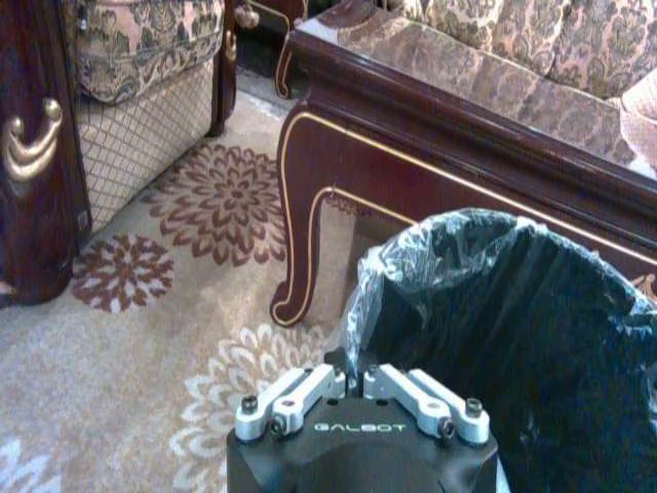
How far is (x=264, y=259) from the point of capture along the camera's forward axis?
3.132 feet

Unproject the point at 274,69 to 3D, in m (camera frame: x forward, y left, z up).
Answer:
(1.798, 0.316, 0.722)

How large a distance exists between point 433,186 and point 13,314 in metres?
0.838

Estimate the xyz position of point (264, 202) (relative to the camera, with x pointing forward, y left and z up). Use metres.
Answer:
(1.133, 0.234, 0.114)

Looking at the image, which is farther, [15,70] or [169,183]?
[169,183]

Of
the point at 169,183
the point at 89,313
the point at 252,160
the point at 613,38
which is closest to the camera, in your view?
the point at 89,313

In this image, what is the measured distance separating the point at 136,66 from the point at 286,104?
43.42 inches

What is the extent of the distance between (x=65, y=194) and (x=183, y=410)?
15.40 inches

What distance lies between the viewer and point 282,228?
1.069 metres

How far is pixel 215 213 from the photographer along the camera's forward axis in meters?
1.025

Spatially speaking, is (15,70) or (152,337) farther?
(152,337)

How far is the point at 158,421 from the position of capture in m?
0.601

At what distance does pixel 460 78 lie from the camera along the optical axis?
634mm

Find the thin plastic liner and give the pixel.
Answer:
(410, 257)

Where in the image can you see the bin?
(513, 349)

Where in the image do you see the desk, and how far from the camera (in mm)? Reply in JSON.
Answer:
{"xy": [303, 235], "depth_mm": 697}

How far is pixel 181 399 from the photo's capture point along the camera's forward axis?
0.637 metres

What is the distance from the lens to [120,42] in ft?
2.133

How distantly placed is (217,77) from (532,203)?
1.053 metres

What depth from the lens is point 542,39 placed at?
192.1 cm
